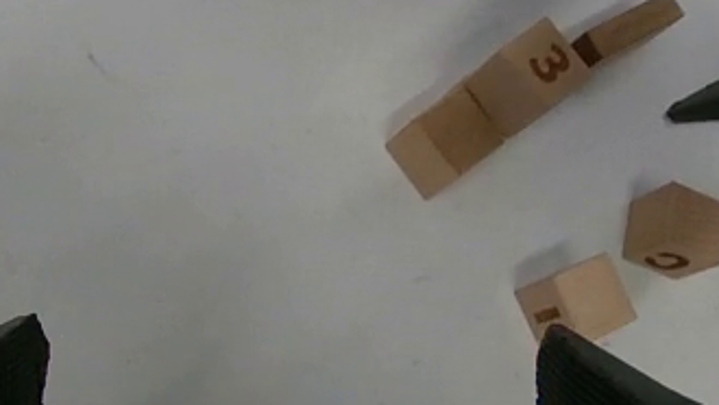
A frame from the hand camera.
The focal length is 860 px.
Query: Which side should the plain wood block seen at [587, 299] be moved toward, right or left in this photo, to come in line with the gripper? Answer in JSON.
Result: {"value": "left"}
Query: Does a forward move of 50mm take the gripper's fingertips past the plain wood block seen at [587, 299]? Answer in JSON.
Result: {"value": false}
